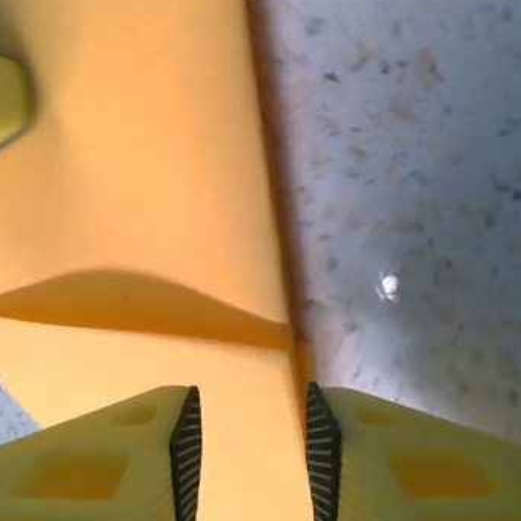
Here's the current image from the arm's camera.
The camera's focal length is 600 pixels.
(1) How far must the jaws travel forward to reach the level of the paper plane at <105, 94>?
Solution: Estimated 5.3 centimetres.
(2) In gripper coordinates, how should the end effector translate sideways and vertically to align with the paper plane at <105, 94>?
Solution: It's 3.1 centimetres left and 3.5 centimetres up in the gripper's frame.
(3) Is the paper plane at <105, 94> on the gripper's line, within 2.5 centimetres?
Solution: no
